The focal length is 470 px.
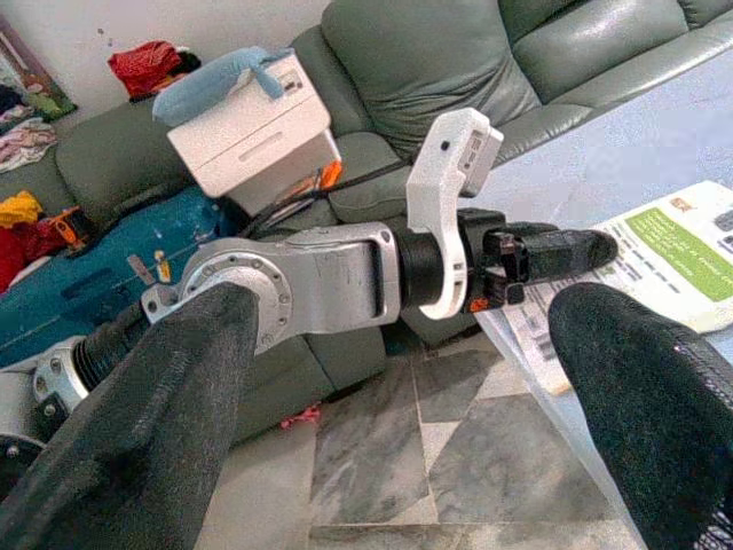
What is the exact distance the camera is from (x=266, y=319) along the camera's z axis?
0.753 feet

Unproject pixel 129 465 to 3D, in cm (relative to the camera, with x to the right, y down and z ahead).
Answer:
(-2.8, 2.3, 5.6)

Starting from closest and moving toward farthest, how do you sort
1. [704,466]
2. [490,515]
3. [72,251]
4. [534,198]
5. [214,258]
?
[704,466], [214,258], [534,198], [490,515], [72,251]

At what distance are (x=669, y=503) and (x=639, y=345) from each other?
2.3 centimetres

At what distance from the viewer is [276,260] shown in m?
0.229

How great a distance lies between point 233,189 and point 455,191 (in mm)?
970

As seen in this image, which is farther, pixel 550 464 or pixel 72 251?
pixel 72 251

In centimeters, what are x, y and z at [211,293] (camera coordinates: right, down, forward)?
(-3.0, 0.4, 9.2)

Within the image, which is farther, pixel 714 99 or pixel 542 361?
pixel 714 99

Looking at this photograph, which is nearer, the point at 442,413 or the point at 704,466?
the point at 704,466

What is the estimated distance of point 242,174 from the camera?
3.639 feet

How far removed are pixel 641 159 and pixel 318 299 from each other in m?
0.303

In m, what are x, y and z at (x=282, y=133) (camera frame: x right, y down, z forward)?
(-0.194, -0.328, 1.093)

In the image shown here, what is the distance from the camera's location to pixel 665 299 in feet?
0.831

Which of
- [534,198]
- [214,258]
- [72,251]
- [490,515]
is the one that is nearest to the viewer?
[214,258]

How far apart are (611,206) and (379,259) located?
0.204 m

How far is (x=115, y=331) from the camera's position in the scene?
0.928 feet

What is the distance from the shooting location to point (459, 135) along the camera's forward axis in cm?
24.8

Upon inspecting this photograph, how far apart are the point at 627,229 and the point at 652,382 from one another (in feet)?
0.910

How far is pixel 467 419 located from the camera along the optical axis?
3.255 feet

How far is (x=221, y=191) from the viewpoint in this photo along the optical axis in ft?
3.657

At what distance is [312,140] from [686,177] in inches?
36.14

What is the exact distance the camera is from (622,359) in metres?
0.077
